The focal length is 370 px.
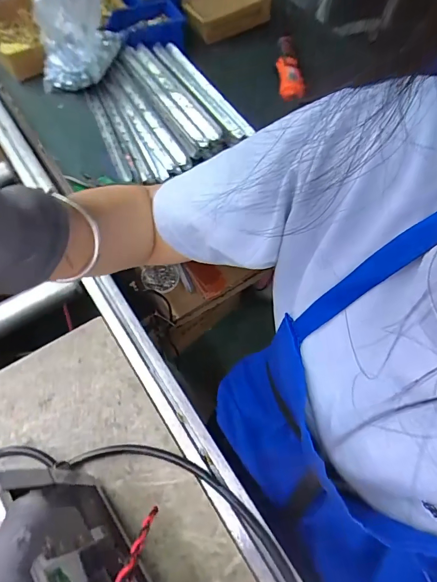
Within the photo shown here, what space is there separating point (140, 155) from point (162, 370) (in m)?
0.397

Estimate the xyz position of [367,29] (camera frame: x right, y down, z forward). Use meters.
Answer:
(0.879, -1.548, 2.212)

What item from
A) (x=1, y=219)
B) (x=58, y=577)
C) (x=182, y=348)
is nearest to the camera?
(x=1, y=219)

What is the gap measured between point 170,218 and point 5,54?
728 millimetres

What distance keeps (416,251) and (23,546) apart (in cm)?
27.7

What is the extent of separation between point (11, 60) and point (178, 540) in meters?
0.943

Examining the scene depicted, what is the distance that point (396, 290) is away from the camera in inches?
8.86

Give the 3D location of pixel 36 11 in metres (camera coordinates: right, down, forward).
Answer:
(-0.343, -0.527, 0.707)

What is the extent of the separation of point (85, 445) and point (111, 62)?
2.304 ft

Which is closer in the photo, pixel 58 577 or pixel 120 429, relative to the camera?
pixel 58 577

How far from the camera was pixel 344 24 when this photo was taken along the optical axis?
2104mm

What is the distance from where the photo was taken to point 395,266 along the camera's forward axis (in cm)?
22.2

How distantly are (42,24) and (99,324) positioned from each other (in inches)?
23.83

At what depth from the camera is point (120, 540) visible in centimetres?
41.9

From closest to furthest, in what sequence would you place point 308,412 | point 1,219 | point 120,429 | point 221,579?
point 1,219 → point 308,412 → point 221,579 → point 120,429

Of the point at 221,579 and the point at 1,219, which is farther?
the point at 221,579

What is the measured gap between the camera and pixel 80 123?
2.403ft

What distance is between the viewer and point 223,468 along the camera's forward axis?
469 millimetres

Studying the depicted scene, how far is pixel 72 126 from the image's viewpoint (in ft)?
2.396

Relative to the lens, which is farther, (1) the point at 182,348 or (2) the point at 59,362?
(1) the point at 182,348

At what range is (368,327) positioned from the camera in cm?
24.3

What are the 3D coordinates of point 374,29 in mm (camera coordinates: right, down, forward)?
(942, -1582, 2261)

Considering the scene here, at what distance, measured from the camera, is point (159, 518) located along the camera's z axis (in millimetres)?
439
